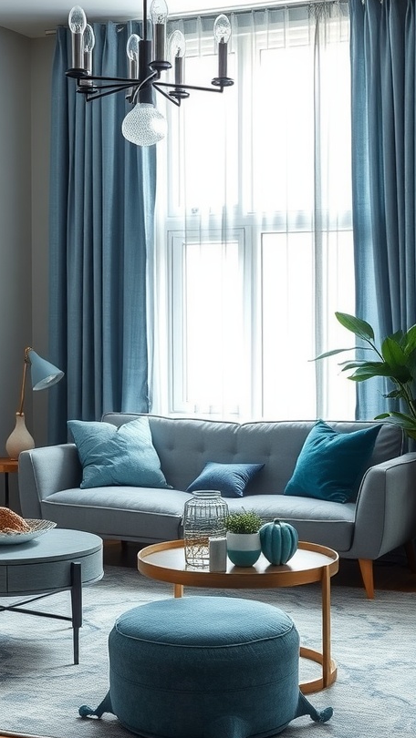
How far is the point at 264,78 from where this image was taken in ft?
19.2

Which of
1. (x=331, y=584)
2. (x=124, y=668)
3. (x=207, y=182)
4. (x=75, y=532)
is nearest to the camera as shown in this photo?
(x=124, y=668)

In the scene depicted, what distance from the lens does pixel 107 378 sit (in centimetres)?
611

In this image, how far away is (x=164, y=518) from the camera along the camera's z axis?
197 inches

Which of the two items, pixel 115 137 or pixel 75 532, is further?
pixel 115 137

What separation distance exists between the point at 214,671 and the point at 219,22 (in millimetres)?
2170

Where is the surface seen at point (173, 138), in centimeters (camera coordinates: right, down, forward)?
(-20, -131, 609)

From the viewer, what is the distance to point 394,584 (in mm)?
5092

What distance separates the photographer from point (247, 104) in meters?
5.88

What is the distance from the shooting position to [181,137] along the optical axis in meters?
6.06

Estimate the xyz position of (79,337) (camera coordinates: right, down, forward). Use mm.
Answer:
(-745, -183, 6224)

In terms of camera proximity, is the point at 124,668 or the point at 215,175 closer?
the point at 124,668

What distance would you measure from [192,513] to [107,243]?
110 inches

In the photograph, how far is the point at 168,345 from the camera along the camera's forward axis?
6137 mm

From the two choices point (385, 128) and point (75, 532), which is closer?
point (75, 532)

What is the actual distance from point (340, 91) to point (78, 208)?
1.64 meters

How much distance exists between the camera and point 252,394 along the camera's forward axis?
592 cm

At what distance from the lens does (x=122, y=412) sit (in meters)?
6.13

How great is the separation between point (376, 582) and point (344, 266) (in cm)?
167

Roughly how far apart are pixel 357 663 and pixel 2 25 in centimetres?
424

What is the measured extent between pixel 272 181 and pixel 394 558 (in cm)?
212

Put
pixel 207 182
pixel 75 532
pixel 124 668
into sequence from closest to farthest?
1. pixel 124 668
2. pixel 75 532
3. pixel 207 182

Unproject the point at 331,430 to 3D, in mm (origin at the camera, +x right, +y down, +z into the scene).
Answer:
(611, 304, 5287)
